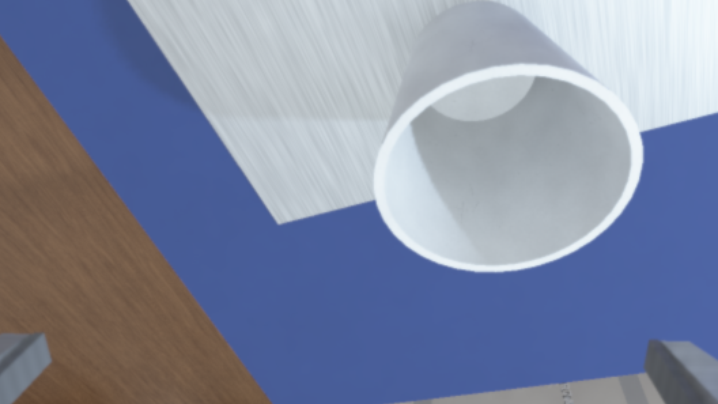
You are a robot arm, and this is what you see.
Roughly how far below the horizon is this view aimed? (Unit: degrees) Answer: 48
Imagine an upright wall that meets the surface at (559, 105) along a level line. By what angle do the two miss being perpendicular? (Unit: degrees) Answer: 81
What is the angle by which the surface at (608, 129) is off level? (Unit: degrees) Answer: 81
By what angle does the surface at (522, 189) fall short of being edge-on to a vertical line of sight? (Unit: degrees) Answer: 9
